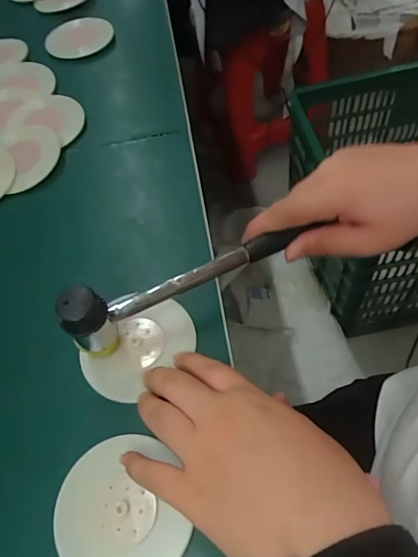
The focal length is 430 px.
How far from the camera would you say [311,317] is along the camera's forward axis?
96.8 cm

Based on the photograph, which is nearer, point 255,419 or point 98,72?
point 255,419

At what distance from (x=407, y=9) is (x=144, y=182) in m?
1.448

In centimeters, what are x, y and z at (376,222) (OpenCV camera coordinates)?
(11.4, -3.8, 29.1)

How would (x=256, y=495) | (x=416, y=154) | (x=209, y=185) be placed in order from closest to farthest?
(x=256, y=495) → (x=416, y=154) → (x=209, y=185)

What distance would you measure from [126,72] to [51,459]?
43.8 cm

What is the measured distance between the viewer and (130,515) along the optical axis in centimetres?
25.9

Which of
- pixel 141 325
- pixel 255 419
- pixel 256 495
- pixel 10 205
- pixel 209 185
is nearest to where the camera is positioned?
pixel 256 495

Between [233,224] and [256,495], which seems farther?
[233,224]

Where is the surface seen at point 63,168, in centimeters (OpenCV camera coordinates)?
(-14.8, -11.2, 43.9)

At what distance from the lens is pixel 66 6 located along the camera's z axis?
24.26 inches

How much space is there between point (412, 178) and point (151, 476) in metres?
0.243

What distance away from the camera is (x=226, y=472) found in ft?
0.687

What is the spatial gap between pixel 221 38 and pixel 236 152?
0.498 m

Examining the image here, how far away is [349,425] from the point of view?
0.437 meters

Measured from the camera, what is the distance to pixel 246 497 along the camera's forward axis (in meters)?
0.199

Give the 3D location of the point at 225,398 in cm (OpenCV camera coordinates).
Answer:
(0.9, 6.8, 24.0)

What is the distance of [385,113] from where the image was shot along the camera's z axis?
3.459ft

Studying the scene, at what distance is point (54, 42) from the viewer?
55.8cm

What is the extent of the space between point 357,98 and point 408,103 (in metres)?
0.146

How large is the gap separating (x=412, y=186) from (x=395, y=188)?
0.010 meters

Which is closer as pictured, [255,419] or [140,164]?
[255,419]

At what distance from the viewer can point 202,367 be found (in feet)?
0.903
